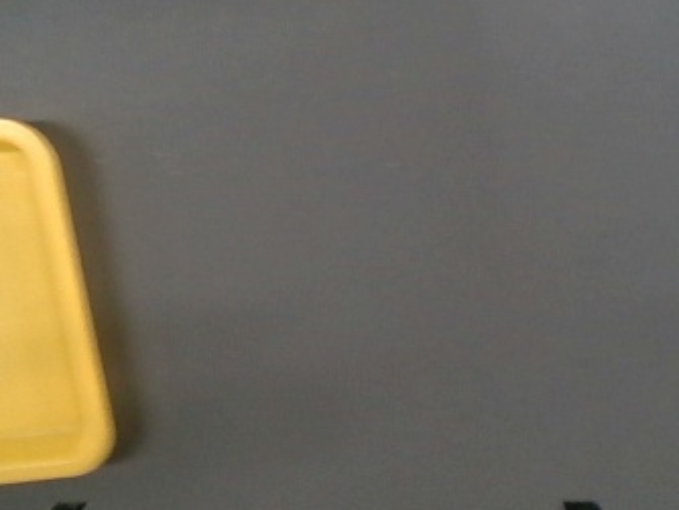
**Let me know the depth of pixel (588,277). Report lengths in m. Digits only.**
0.575

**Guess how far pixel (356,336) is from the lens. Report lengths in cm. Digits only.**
58.6

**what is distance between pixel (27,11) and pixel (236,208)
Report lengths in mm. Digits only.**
194

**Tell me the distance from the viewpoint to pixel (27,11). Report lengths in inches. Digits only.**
21.1

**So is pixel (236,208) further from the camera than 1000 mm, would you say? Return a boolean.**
False

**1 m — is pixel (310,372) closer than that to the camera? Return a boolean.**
True

